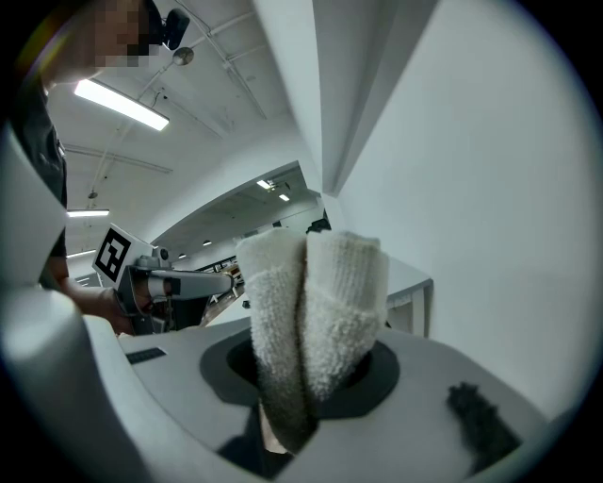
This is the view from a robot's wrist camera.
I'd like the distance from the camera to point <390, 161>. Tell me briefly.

Looks like 42 centimetres.

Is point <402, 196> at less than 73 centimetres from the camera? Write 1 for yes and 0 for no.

1

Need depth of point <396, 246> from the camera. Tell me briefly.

Point <396, 246> sits about 62 centimetres away.

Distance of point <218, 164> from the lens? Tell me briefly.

Roughly 223 centimetres.

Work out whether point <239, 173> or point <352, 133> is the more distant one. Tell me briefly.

I think point <239, 173>.

